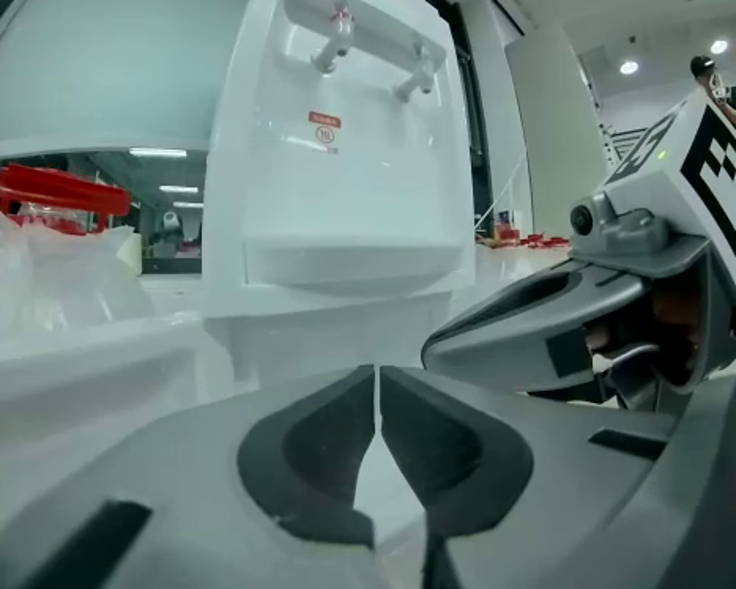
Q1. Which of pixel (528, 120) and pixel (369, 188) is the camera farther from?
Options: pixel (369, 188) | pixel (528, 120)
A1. pixel (528, 120)

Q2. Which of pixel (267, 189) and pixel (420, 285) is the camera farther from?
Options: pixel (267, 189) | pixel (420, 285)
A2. pixel (420, 285)

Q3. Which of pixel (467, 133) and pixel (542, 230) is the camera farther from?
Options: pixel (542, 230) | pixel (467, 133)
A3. pixel (542, 230)

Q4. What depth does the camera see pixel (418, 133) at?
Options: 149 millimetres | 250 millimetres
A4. 250 millimetres

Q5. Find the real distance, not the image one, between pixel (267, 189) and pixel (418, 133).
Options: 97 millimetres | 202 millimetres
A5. 202 millimetres

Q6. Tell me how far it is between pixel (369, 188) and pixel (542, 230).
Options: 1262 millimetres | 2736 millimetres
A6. 1262 millimetres

